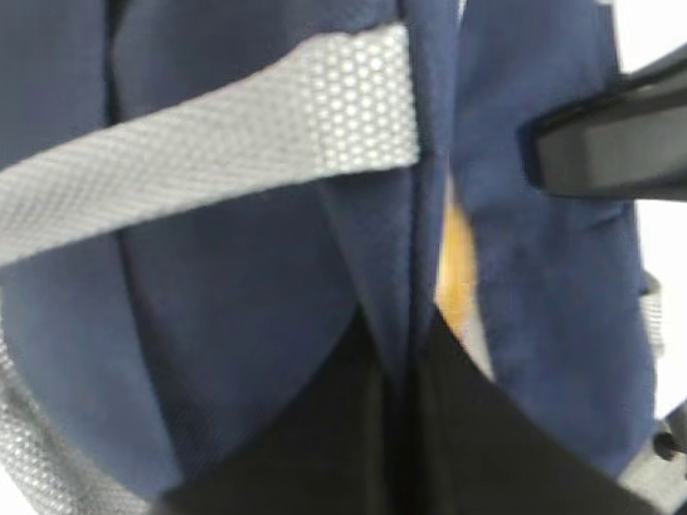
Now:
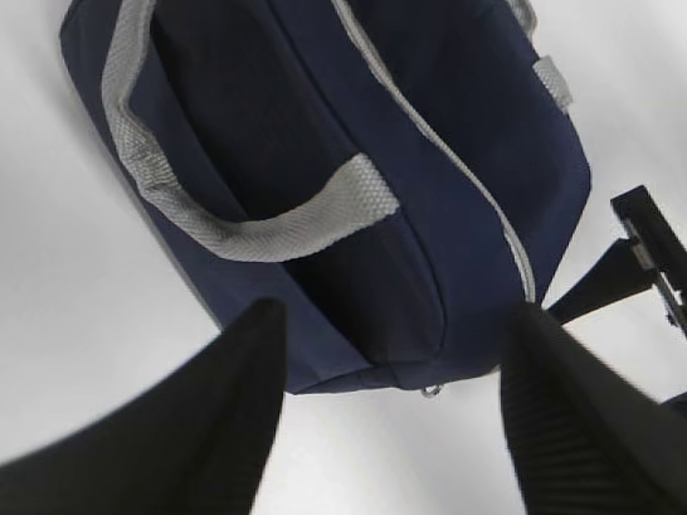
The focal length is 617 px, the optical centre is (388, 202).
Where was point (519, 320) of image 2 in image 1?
on the gripper
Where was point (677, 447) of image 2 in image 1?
on the gripper
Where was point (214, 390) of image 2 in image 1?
on the gripper
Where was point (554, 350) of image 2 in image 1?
on the gripper
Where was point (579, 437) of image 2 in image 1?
on the gripper
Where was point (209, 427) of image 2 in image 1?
on the gripper
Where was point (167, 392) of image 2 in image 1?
on the gripper
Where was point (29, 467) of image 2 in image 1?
on the gripper
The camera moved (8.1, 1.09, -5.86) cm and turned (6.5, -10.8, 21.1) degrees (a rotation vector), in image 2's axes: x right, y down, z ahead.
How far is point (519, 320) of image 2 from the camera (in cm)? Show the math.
Match in image 1: it moves with the camera, so can't triangulate
Depth by eye ~ 11.0 cm
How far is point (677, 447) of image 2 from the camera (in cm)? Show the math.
Match in image 1: it moves with the camera, so can't triangulate
Depth by eye ~ 7.2 cm
